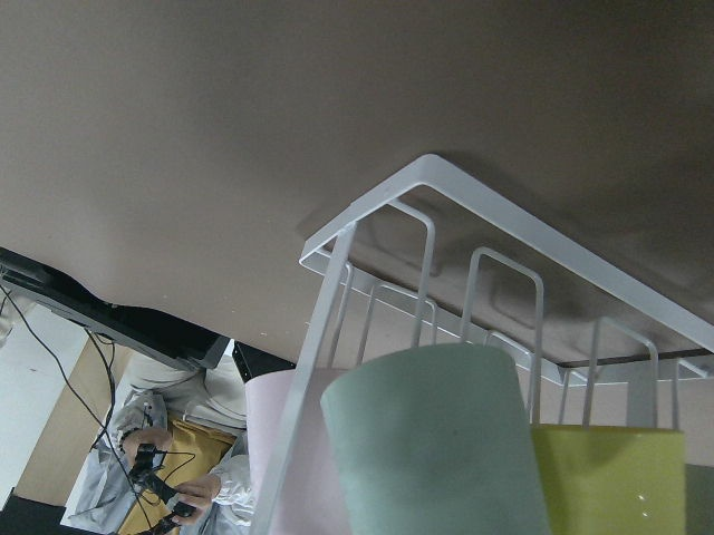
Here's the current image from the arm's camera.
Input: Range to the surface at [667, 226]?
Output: 20.7 centimetres.
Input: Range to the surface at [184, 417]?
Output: 159.6 centimetres.
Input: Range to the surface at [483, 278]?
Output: 29.2 centimetres.
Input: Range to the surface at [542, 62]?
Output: 15.4 centimetres.
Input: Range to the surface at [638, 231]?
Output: 21.5 centimetres.
